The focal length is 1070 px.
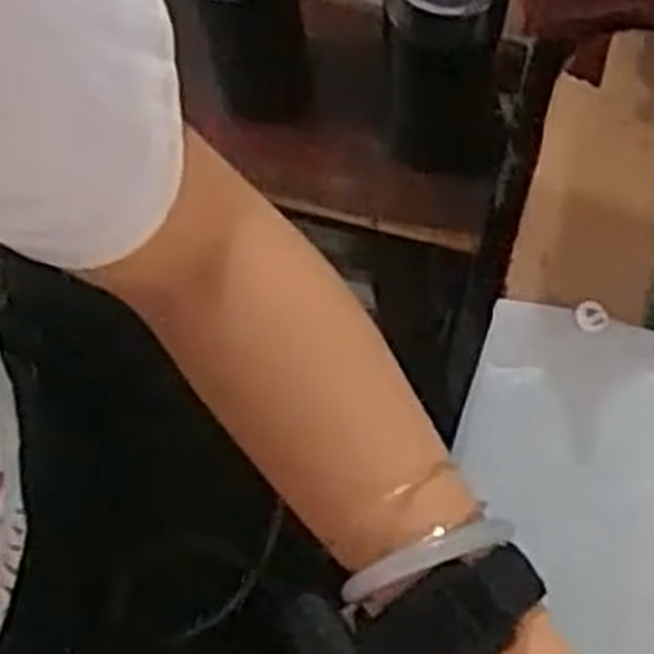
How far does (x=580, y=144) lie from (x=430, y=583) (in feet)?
0.73

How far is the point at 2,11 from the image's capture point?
0.29 m

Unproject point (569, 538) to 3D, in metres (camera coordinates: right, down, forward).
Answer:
(0.103, 0.090, 0.444)

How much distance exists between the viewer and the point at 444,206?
28.01 inches

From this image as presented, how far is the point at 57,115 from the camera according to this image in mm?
303

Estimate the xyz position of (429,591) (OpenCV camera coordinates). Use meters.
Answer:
(0.036, 0.091, 0.368)

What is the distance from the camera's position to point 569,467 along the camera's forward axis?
0.45 meters

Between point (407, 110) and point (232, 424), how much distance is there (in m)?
0.38

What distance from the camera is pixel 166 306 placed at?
391 mm

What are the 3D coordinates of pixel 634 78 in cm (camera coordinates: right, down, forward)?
(14.4, -11.7, 48.6)

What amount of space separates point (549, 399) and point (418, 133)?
1.018 feet

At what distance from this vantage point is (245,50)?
716mm

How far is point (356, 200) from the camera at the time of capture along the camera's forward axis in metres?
0.71

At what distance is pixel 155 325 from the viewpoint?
0.40m

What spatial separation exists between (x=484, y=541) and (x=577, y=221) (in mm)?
175

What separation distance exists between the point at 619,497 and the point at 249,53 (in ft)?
1.34

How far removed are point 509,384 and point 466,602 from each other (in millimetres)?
122

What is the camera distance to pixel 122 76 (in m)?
0.33
